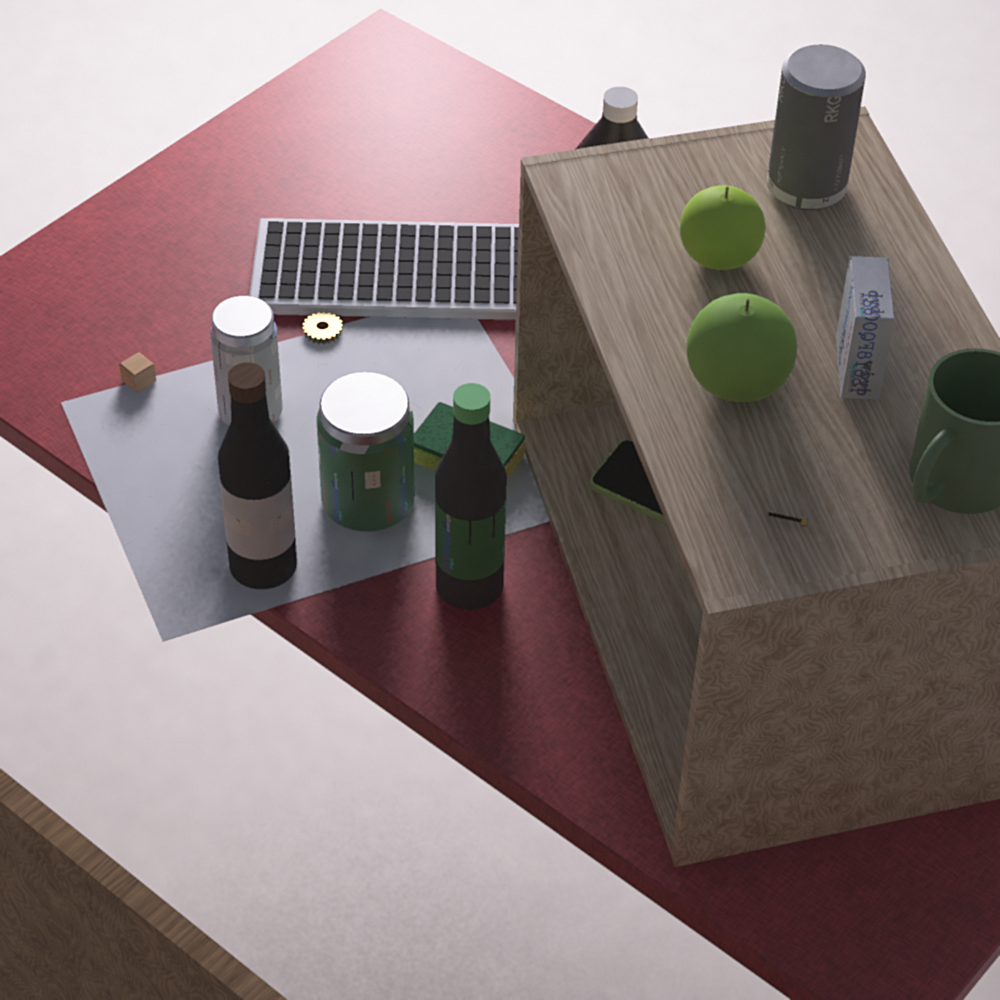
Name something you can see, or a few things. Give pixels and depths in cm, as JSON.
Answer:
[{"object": "can", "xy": [815, 126], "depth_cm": 179.2}, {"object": "jar", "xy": [242, 342], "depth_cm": 202.6}]

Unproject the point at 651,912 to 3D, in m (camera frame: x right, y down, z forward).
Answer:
(0.179, 0.488, 2.696)

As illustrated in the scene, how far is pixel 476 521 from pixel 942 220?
186.7 centimetres

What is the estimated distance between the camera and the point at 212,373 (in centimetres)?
216.4

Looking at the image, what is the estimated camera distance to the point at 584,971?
264.1 cm

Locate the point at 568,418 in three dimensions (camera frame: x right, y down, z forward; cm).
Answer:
(6.4, -7.6, 211.6)

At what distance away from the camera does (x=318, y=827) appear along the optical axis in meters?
2.769

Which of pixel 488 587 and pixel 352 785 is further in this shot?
pixel 352 785

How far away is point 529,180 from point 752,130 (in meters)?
0.200

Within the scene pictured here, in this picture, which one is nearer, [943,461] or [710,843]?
[943,461]

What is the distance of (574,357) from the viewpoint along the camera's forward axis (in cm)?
207.1

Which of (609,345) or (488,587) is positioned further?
(488,587)

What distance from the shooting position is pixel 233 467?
6.169 ft

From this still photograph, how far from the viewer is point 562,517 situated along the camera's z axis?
2.032 m

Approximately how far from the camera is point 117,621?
298.1 cm

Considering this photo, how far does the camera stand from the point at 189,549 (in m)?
2.013

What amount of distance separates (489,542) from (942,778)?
16.48 inches

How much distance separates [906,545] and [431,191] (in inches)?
35.08
